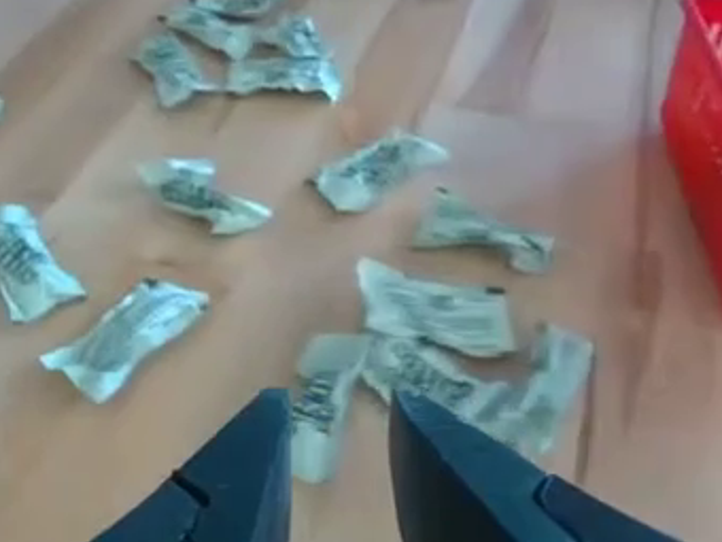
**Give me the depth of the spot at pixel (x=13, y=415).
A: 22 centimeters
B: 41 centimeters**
A: 22 centimeters

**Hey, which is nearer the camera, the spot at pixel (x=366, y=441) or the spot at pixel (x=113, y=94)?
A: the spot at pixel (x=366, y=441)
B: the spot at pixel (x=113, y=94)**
A: the spot at pixel (x=366, y=441)

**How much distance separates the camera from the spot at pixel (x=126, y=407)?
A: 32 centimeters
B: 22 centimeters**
B: 22 centimeters

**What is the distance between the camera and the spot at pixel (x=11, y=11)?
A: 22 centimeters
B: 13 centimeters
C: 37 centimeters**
C: 37 centimeters

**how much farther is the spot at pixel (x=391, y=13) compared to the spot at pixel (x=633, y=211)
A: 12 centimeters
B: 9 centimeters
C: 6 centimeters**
B: 9 centimeters

